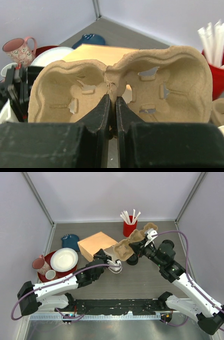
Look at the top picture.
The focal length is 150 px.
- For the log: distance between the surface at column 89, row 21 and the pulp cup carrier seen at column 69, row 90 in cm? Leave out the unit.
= 84
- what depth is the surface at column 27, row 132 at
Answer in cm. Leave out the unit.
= 3
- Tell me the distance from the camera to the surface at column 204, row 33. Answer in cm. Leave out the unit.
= 39
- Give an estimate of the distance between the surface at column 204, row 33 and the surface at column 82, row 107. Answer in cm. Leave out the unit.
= 38
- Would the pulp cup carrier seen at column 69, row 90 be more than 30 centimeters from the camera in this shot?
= nope
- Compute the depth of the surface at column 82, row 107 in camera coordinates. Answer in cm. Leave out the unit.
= 19
